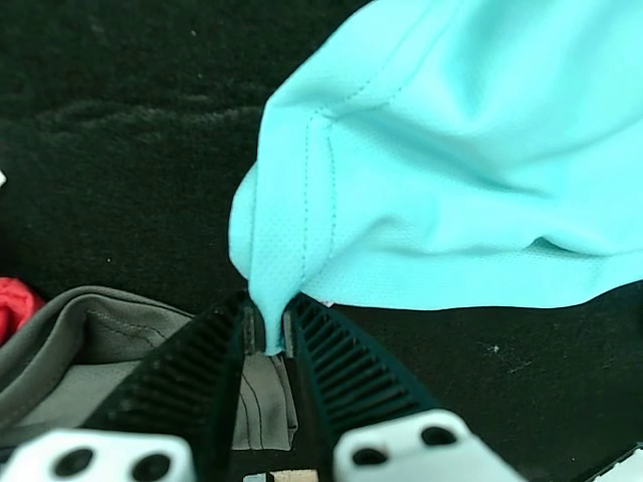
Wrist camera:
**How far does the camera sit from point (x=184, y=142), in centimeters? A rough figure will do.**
roughly 14 cm

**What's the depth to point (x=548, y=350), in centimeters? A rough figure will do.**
roughly 19 cm

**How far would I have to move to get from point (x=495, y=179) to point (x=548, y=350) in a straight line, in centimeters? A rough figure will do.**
roughly 10 cm

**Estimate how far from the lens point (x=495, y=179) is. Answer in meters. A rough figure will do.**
roughly 0.14 m

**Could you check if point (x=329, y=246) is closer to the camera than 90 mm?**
no

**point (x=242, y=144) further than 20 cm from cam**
no

